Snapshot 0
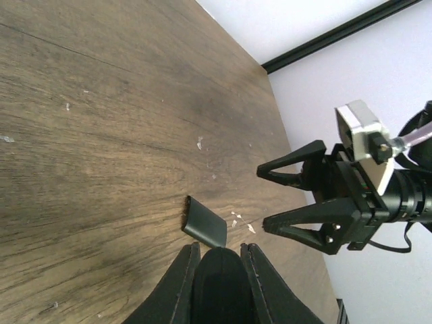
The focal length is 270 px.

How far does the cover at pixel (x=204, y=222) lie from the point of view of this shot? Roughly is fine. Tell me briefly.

The depth is 11 inches.

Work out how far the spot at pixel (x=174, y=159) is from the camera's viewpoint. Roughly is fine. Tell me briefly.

The camera is 11 inches from the spot at pixel (x=174, y=159).

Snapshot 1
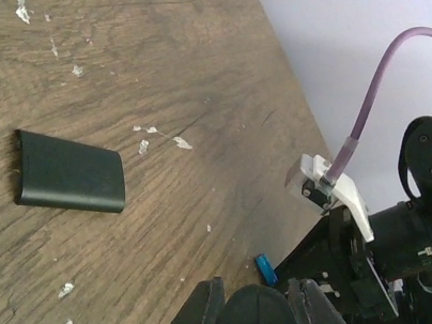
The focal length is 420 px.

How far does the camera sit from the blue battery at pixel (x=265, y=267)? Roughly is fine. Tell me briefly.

Around 15 inches.

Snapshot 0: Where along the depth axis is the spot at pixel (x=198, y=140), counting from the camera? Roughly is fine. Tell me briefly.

Its depth is about 13 inches.

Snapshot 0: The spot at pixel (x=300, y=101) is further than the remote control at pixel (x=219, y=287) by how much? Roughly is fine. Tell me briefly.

Just about 29 inches.

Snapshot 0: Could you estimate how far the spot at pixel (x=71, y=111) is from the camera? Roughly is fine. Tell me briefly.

Roughly 7 inches.

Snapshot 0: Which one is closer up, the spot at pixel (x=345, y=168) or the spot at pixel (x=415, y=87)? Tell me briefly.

The spot at pixel (x=345, y=168), by the look of it.

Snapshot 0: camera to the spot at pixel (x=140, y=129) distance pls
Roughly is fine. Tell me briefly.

Close to 10 inches.

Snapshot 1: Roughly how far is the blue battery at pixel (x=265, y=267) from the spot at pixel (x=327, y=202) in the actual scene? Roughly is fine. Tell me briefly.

About 4 inches apart.

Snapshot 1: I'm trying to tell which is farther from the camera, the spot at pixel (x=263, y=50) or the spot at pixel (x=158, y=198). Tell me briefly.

The spot at pixel (x=263, y=50) is the farther one.

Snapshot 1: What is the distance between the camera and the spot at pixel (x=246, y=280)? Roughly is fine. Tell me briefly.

The spot at pixel (x=246, y=280) sits about 14 inches away.

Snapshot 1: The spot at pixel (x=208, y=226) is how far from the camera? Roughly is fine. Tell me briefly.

The camera is 13 inches from the spot at pixel (x=208, y=226).

